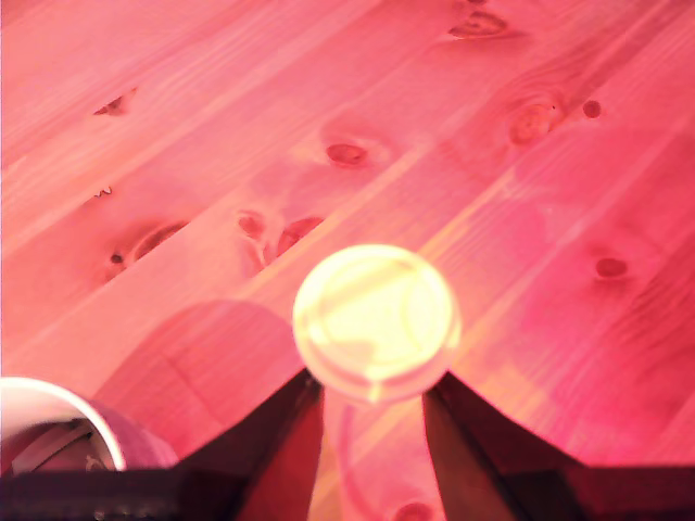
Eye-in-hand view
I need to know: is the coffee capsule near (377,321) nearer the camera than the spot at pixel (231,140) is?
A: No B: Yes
B

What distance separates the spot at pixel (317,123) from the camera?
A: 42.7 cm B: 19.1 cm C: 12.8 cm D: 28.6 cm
D

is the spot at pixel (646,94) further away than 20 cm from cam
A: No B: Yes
B

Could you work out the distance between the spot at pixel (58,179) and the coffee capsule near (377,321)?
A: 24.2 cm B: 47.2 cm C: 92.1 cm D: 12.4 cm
A

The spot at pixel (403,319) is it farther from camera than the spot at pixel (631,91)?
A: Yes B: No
B

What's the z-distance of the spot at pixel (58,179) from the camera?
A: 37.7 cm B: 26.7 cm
B

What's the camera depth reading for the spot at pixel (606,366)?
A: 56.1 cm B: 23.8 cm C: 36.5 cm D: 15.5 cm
B

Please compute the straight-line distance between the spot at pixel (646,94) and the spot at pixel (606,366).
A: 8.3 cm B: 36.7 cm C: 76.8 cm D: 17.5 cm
D

